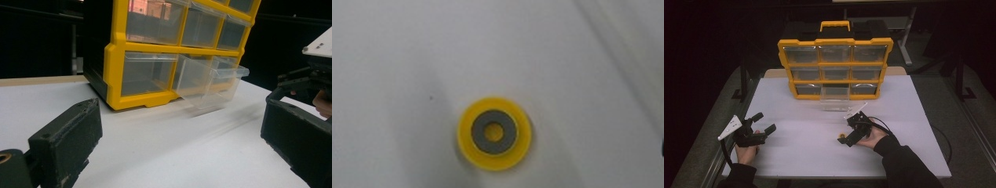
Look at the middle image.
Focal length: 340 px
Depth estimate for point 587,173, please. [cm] I'd say 14.3 cm.
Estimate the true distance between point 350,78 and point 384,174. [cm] Approximately 4.8 cm.
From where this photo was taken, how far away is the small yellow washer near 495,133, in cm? The small yellow washer near 495,133 sits about 14.4 cm away.
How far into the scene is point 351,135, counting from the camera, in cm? Estimated at 14.6 cm.
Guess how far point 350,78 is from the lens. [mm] Approximately 154 mm.
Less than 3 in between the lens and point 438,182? No.
